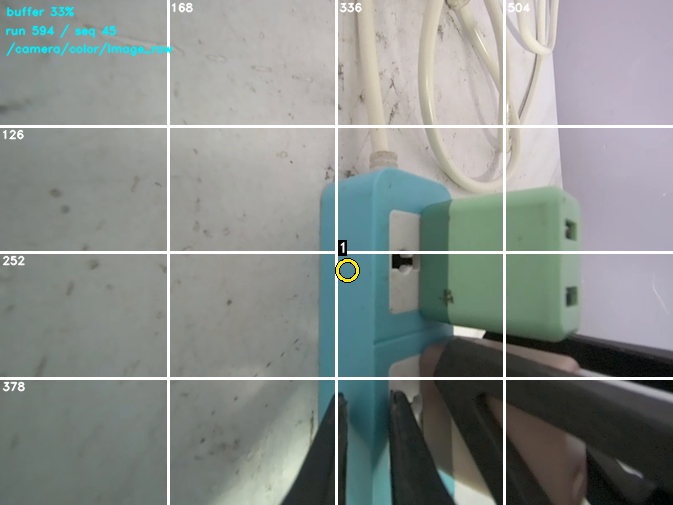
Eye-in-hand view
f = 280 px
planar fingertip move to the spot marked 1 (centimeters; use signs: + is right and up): [-1, 4]
